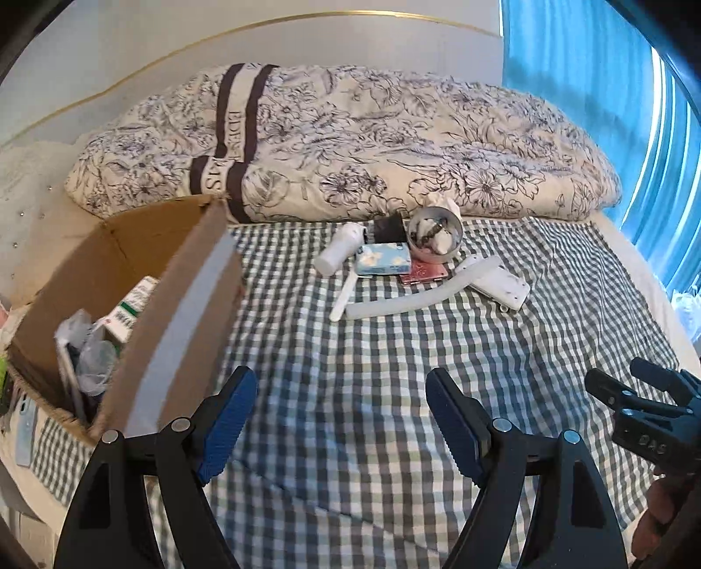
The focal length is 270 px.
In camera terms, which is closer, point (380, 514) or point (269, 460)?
point (380, 514)

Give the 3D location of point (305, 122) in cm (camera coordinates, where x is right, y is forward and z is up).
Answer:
(-9.1, 58.0, 45.5)

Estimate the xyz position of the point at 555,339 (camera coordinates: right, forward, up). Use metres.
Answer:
(0.274, 0.262, -0.051)

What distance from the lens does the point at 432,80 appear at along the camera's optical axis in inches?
21.28

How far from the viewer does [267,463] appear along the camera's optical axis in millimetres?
204

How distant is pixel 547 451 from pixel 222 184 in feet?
1.784

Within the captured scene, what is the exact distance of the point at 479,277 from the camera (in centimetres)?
32.4

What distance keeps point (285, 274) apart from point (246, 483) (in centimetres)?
28.5

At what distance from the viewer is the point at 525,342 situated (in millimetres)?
269

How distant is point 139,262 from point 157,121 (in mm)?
569

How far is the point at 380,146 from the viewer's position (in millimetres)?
499

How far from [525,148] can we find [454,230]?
0.400 meters

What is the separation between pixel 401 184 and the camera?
1.418 feet

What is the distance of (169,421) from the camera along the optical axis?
15.9 centimetres

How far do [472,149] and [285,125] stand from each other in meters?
0.459

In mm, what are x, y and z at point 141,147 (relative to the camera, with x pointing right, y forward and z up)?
(-541, 491, 413)

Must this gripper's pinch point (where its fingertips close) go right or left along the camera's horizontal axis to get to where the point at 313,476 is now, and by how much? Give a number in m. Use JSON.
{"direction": "left", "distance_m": 0.023}

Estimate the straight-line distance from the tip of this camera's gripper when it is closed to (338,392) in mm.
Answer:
135

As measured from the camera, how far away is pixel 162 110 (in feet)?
1.728

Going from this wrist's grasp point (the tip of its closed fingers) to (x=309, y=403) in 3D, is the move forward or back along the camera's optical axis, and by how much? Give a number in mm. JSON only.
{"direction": "forward", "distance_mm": 115}

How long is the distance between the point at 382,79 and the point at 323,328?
2.315 ft

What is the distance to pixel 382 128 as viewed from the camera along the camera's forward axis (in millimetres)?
535

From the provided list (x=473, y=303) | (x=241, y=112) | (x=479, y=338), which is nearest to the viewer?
(x=479, y=338)

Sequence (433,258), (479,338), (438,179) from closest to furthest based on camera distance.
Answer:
(479,338), (433,258), (438,179)

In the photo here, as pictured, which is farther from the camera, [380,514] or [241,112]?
[241,112]

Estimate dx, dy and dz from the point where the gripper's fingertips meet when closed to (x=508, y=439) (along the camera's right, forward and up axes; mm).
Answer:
(49, -71, -6)
